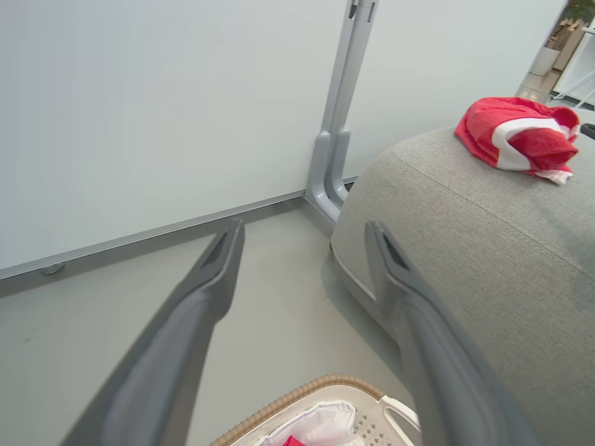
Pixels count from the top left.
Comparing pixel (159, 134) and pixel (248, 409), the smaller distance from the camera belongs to pixel (248, 409).
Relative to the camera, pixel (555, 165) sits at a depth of 35.6cm.
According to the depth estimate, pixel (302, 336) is 51.6cm from the camera.
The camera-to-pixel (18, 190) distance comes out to 43.4cm.
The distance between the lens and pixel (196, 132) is 54.2cm.
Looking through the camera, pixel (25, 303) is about 45.2cm away.
